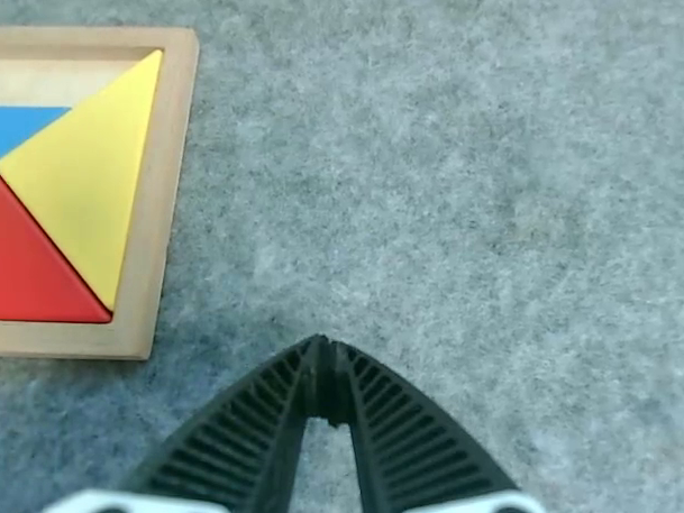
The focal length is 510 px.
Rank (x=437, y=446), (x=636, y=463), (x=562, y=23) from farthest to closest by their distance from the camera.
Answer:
(x=562, y=23) → (x=636, y=463) → (x=437, y=446)

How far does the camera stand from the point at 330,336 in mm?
156

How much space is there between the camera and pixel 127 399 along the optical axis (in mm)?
154

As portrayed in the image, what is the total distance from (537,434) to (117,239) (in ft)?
0.46

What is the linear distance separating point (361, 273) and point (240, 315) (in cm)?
4.0

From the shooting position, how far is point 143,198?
0.547ft

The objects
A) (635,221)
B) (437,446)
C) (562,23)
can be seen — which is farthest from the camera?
(562,23)

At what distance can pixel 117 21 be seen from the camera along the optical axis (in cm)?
20.2

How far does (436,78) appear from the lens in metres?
0.19

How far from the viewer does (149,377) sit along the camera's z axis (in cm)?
15.6

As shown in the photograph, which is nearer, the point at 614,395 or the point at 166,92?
the point at 614,395

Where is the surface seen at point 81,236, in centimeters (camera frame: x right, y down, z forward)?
(-8.1, -0.6, 16.2)

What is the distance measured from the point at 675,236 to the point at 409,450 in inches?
4.97

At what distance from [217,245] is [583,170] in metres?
0.13

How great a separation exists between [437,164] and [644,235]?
0.232 feet

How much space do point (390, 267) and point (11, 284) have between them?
115 millimetres

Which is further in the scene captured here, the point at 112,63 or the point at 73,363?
the point at 112,63

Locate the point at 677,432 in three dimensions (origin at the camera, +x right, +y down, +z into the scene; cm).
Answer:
(9.6, 5.1, 14.2)

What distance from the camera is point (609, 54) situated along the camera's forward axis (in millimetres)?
185

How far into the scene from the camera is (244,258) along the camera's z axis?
16.6 cm

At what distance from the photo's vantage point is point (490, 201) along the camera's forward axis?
169mm

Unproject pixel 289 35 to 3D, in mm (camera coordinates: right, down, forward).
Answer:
(-20, -85, 196)

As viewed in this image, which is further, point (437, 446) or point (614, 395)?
point (614, 395)
